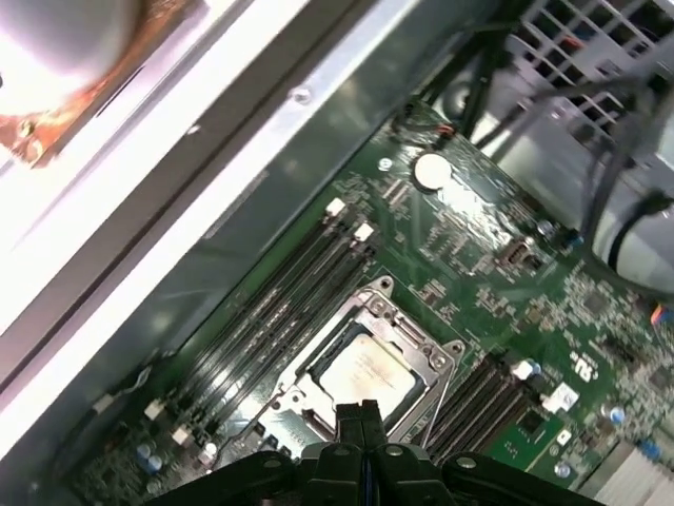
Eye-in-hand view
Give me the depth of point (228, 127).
Approx. 3.6 in.
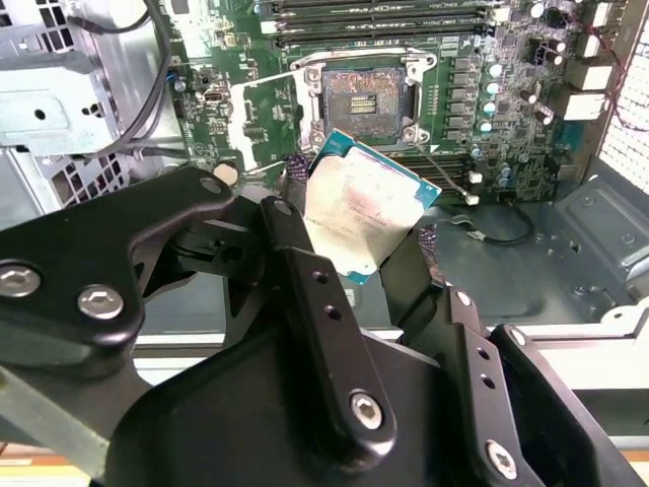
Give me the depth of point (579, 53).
Approx. 10.5 in.
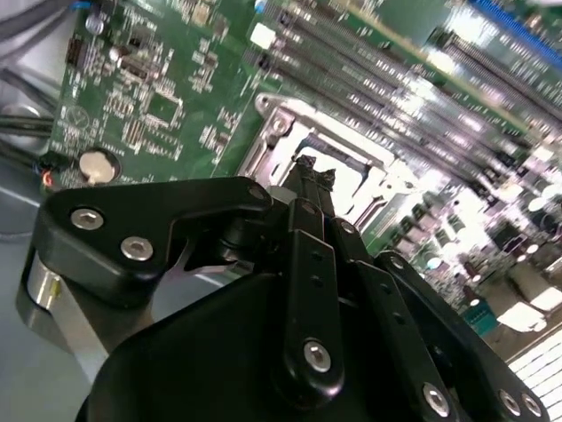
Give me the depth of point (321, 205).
Approx. 5.3 in.
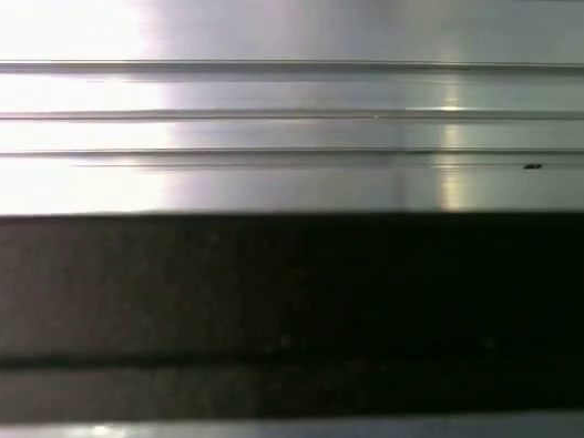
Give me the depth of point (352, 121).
Approx. 8.1 in.
